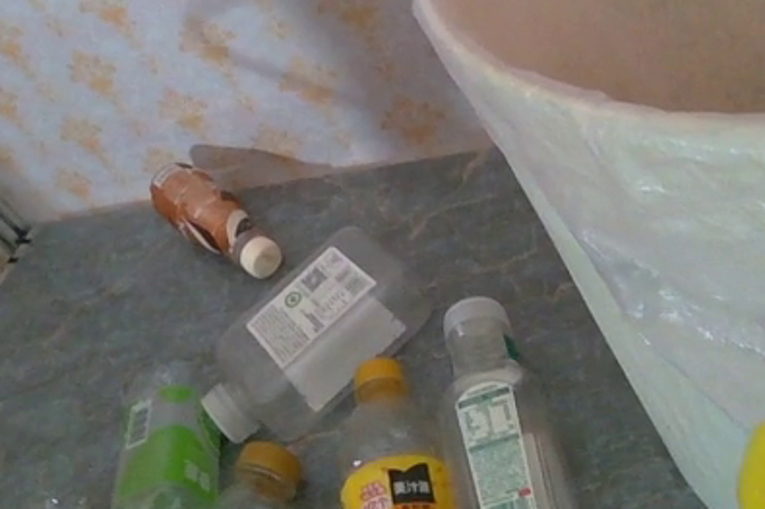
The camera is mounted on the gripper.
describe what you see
Several plastic bottles lie or stand on a dark grey marbled surface beside a large whitish container, with floral-patterned wallpaper behind them.

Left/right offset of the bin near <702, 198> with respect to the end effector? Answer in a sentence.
The sideways correction needed to align the end effector with the bin near <702, 198> is 2.6 in right.

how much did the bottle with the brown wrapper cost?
Can't tell from the photo.

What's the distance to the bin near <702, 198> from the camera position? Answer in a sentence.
Seen from the camera, the bin near <702, 198> lies at a depth of 5.8 in.

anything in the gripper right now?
No, nothing visibly held.

